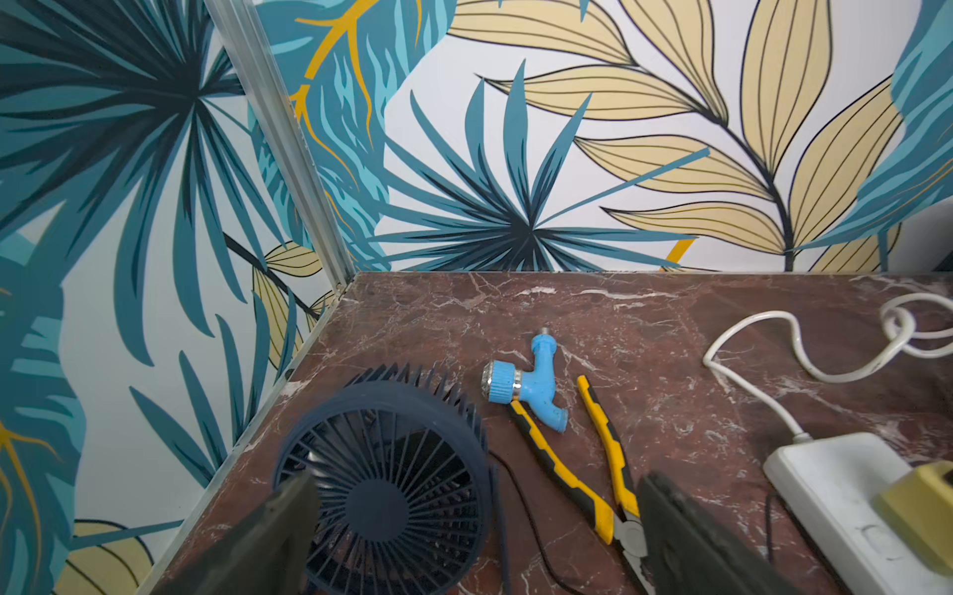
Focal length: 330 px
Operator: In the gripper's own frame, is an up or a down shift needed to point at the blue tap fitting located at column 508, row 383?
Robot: down
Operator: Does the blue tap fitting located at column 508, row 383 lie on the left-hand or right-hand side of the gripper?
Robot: right
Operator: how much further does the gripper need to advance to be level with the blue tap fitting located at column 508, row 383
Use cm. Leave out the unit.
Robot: 18.4
